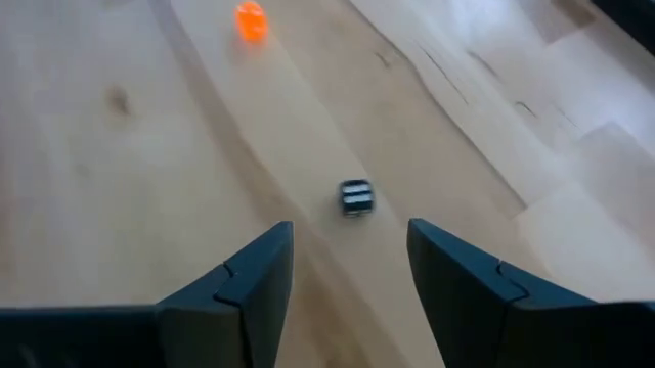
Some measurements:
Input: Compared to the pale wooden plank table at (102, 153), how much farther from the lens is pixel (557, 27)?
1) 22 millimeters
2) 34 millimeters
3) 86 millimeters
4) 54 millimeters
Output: 2)
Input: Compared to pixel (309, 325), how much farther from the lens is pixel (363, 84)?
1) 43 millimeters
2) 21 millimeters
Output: 1)
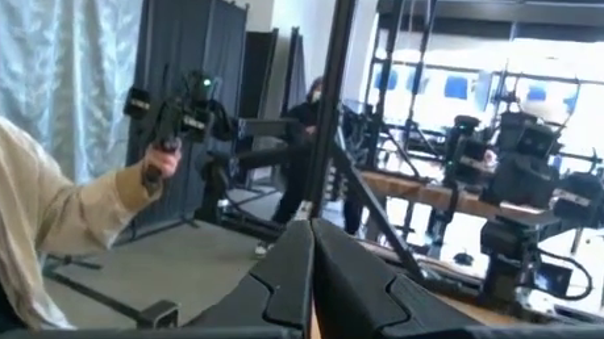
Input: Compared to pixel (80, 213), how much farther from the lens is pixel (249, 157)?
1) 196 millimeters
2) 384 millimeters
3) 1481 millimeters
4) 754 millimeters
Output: 1)
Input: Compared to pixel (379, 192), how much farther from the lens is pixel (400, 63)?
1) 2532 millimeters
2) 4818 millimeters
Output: 1)
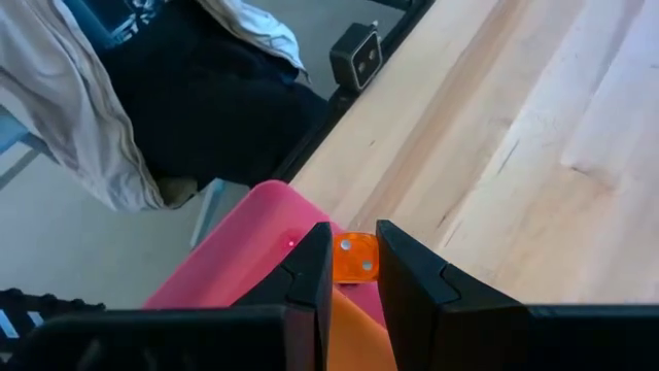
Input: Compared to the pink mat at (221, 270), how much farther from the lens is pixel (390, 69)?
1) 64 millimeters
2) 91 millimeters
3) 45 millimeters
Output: 2)
